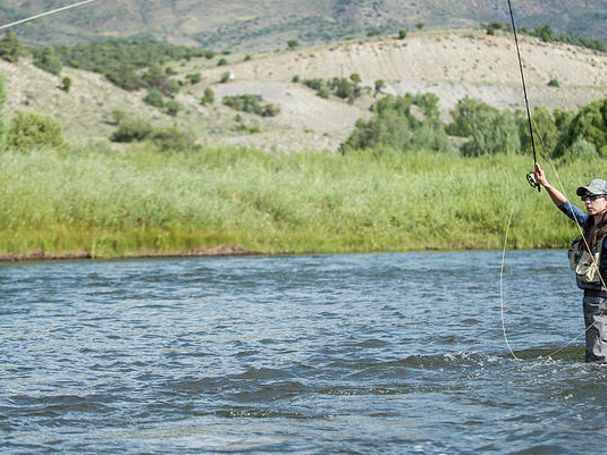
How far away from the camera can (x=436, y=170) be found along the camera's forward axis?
29.7 metres

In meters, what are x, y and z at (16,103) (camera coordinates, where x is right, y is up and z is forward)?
(-16.29, 7.03, 56.56)

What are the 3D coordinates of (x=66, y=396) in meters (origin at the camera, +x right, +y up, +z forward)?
(-2.02, -1.44, 8.50)

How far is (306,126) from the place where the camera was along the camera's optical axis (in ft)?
244

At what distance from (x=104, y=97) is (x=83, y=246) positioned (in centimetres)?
4494

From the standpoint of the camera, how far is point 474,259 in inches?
844

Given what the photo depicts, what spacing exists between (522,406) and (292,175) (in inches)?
801

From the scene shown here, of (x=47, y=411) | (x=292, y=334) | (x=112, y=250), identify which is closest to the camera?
(x=47, y=411)

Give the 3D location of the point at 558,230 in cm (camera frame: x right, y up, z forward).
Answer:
(629, -8, 2415)

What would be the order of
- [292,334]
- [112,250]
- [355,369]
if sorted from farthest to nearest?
[112,250] → [292,334] → [355,369]

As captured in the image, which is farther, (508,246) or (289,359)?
(508,246)

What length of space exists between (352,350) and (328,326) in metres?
1.76

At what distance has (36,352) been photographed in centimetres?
1065

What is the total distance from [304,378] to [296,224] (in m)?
15.7

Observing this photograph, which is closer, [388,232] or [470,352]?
[470,352]

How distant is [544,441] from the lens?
6.76 metres

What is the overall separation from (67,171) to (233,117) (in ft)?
152

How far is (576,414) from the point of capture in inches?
295

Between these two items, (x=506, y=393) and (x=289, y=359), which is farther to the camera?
(x=289, y=359)

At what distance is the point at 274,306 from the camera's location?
560 inches

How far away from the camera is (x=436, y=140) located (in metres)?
53.7

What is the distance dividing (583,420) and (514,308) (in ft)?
21.1

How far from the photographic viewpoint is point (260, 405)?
816 centimetres
